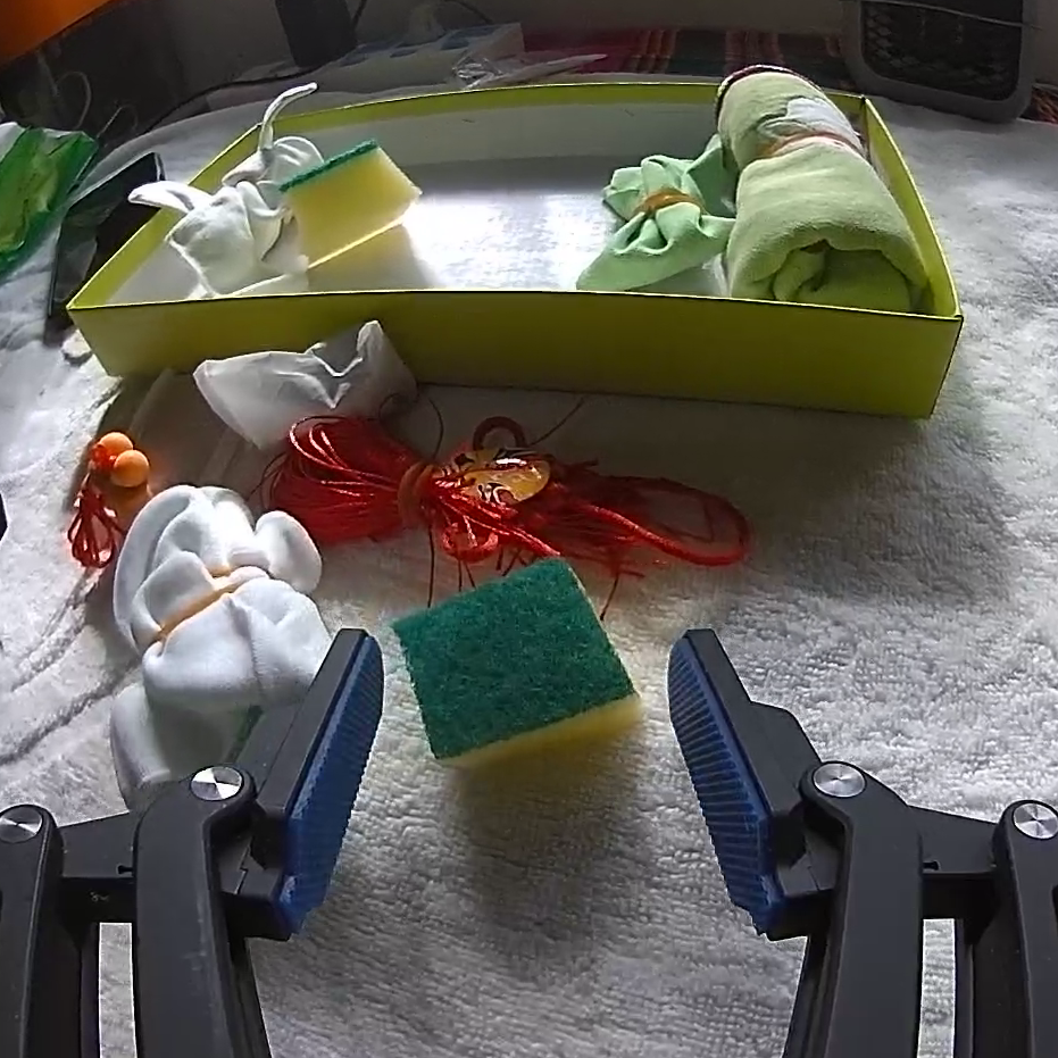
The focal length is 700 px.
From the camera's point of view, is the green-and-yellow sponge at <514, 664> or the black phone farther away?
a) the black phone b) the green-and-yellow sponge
a)
